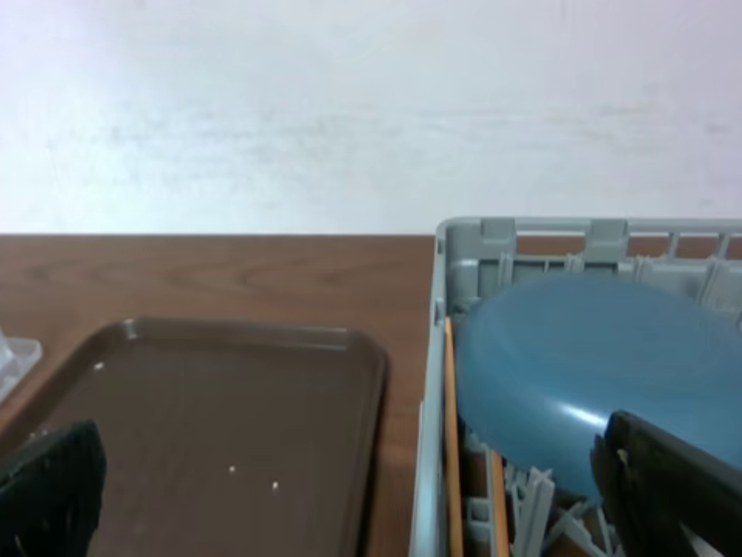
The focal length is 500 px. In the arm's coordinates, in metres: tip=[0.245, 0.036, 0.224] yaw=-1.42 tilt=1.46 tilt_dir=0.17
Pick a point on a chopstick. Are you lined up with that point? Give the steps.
Chopstick: at (455, 497)
Spot straight below the gripper: below the image
Gap right in the image ≈ 0.043 m
Gap up in the image ≈ 0.113 m
Image right, in the arm's axes = (cos(yaw), sin(yaw)) = (cos(-1.42), sin(-1.42)) = (0.150, -0.989)
Image up, in the arm's axes = (-sin(yaw), cos(yaw)) = (0.989, 0.150)
Move = gap right × image right + gap up × image up = 0.043 × (0.150, -0.989) + 0.113 × (0.989, 0.150) = (0.118, -0.026) m
Target = tip + move = (0.245, 0.036) + (0.118, -0.026) = (0.363, 0.010) m
Length of the move = √(0.118² + (-0.026)²) = 0.121 m
Lined up (within 0.02 m)? 0.121 ≥ 0.02, so no
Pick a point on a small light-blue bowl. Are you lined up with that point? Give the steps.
Small light-blue bowl: at (582, 345)
Spot straight below the gripper: below the image
Gap right in the image ≈ 0.130 m
Gap up in the image ≈ 0.174 m
Image right, in the arm's axes = (cos(yaw), sin(yaw)) = (cos(-1.42), sin(-1.42)) = (0.150, -0.989)
Image up, in the arm's axes = (-sin(yaw), cos(yaw)) = (0.989, 0.150)
Move = gap right × image right + gap up × image up = 0.130 × (0.150, -0.989) + 0.174 × (0.989, 0.150) = (0.192, -0.102) m
Target = tip + move = (0.245, 0.036) + (0.192, -0.102) = (0.437, -0.066) m
Length of the move = √(0.192² + (-0.102)²) = 0.217 m
Lined up (within 0.02 m)? 0.217 ≥ 0.02, so no
